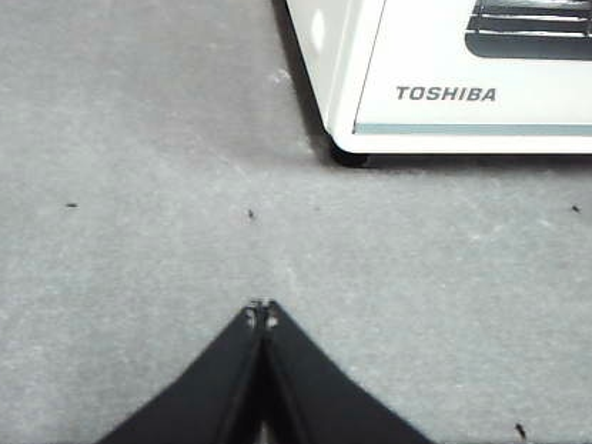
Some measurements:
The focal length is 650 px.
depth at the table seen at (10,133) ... 11.0 inches
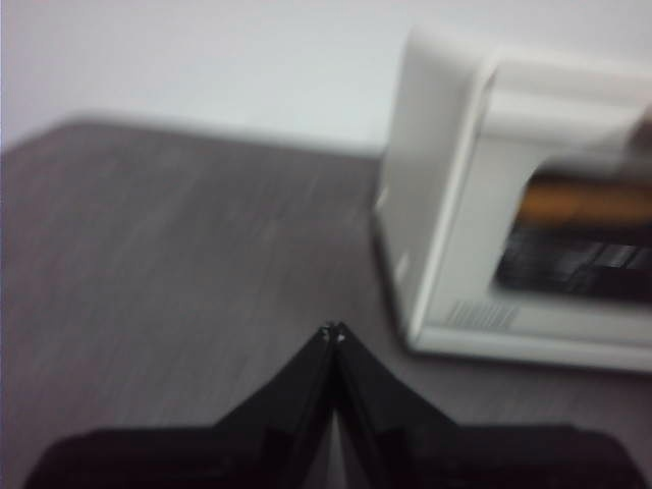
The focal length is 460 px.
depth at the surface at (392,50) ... 26.3 inches
